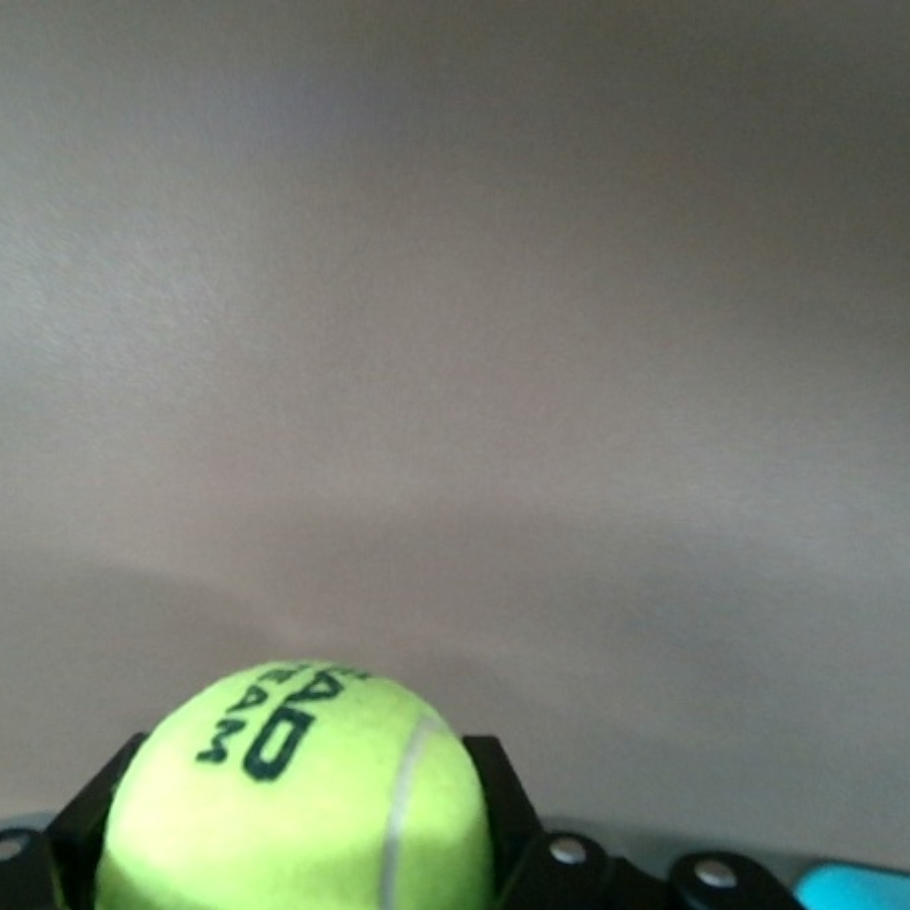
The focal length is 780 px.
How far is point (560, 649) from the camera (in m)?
0.200
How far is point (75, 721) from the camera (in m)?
0.194
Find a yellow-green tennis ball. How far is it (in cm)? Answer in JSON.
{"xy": [296, 824], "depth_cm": 10.4}
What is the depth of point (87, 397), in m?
0.189
